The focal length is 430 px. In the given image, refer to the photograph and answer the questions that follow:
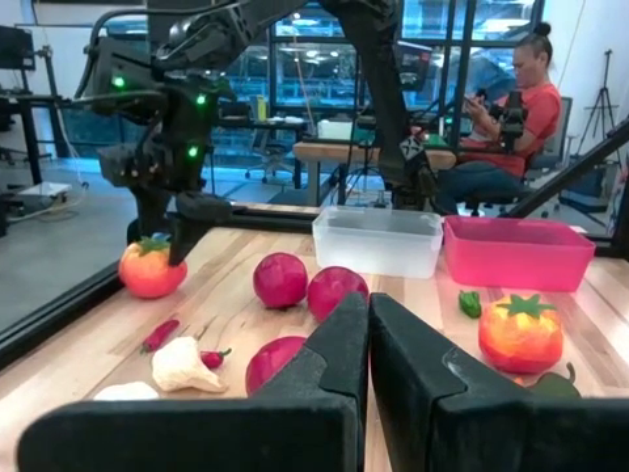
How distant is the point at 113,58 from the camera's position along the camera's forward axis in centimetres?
41.5

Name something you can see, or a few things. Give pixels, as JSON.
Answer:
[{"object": "pepper", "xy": [159, 337]}]

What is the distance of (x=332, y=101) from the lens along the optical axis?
3.908 m

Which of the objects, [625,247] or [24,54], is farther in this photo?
[24,54]

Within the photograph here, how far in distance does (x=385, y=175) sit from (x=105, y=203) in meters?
4.094

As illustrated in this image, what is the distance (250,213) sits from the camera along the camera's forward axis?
0.852m

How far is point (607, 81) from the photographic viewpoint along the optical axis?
3.777 meters

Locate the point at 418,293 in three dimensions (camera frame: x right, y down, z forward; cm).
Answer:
(13.7, 7.5, 55.2)

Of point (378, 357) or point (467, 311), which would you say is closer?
point (378, 357)

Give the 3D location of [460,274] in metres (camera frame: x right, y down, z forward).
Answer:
(0.201, 0.053, 0.578)

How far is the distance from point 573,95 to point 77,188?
499.0 centimetres

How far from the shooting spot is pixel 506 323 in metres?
0.379

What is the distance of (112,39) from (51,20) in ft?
15.397

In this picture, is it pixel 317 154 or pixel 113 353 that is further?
pixel 317 154

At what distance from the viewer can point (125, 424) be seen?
1.43 inches

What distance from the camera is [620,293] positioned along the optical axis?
1.843 ft

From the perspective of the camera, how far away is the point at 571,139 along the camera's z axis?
402.3 cm

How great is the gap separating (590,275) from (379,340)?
2.175 ft
